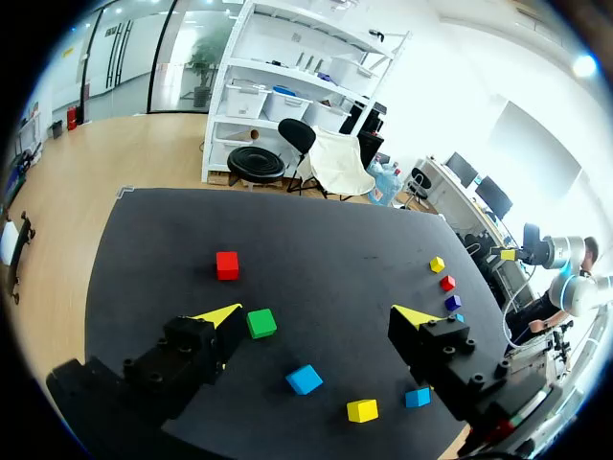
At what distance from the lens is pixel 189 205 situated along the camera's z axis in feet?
1.078

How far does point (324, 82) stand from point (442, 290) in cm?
140.7

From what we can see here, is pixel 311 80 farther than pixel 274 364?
Yes

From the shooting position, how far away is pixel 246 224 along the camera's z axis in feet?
1.178

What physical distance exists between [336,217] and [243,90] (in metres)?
1.111

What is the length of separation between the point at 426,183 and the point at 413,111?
102.2 cm

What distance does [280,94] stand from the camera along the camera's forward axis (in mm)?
1102

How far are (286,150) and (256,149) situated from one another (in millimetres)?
805

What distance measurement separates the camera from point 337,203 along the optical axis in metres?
0.527

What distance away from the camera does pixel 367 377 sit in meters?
0.247

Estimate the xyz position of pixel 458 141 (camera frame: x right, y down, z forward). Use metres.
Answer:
(2.388, -1.555, 2.491)

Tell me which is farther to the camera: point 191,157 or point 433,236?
point 191,157

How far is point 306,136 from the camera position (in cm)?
97.1

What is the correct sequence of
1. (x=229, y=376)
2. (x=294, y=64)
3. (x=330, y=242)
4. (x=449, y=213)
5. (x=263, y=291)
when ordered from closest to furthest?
(x=229, y=376)
(x=263, y=291)
(x=330, y=242)
(x=294, y=64)
(x=449, y=213)

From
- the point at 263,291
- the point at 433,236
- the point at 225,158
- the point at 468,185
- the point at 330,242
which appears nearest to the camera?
the point at 263,291

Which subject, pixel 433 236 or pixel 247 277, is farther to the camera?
pixel 433 236

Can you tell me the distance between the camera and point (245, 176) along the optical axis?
89.5cm

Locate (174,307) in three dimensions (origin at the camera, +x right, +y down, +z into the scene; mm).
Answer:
(-189, 98, 210)

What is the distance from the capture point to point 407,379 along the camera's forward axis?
0.260 m

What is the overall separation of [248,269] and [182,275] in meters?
0.106

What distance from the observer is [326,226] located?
0.445m

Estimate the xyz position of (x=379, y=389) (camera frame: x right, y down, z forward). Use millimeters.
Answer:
(100, 244, 236)

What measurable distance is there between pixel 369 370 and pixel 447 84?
321.9cm
